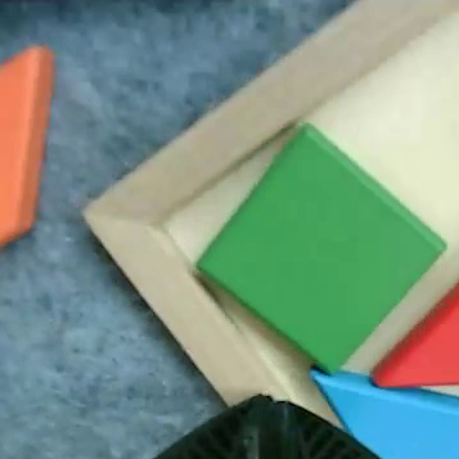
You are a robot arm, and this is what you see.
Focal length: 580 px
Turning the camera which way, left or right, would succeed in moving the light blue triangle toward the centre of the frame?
right
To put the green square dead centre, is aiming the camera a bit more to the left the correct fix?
no
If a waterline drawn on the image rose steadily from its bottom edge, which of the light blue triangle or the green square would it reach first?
the light blue triangle
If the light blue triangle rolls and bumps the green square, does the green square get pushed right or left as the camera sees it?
left
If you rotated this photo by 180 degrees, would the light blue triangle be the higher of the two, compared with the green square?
yes
